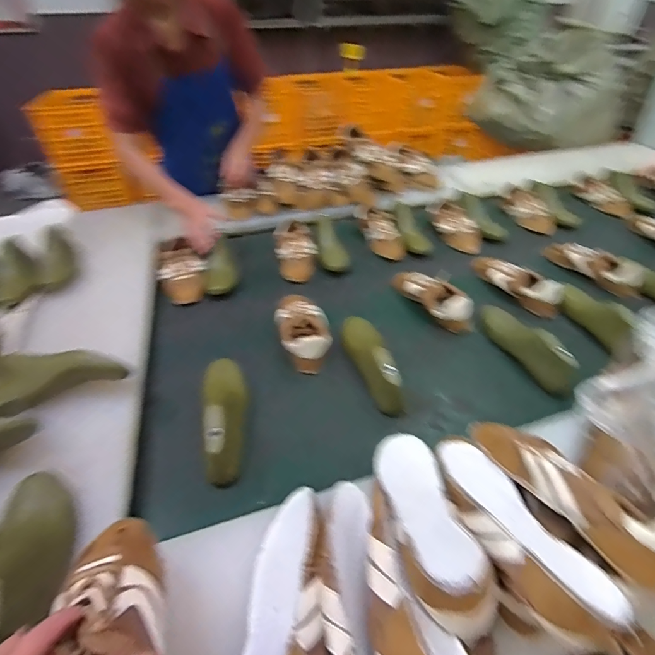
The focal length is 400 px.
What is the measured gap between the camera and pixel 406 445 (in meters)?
0.549

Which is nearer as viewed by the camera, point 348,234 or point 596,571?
point 596,571

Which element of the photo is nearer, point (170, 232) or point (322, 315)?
point (322, 315)

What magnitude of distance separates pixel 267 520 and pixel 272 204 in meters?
0.922

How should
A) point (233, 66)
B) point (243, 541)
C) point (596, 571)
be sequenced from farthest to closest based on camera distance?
point (233, 66)
point (243, 541)
point (596, 571)

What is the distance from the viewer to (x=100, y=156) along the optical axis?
8.017ft

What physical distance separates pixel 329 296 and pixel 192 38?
2.463ft

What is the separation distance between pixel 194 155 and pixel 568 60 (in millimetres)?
1506

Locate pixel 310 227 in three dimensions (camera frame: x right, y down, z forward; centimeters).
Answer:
(-4.8, -29.3, 114.6)

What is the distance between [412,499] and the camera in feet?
1.528

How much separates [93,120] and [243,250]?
1.767 meters

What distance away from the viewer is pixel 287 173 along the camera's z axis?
1.264 meters

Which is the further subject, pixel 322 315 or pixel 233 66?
pixel 233 66

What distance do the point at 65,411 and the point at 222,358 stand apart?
0.253 metres

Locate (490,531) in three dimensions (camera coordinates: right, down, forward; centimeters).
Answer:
(16.6, 20.3, 41.6)

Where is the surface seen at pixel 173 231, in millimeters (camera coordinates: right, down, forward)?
(-424, -270, 1122)

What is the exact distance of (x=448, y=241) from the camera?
1160 millimetres

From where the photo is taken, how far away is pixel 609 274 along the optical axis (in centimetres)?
91.5

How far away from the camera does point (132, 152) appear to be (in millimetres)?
1176

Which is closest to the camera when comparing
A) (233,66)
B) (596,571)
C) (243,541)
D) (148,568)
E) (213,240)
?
(596,571)

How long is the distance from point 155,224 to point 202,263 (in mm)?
237

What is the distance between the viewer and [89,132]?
7.424 ft

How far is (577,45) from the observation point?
4.736ft
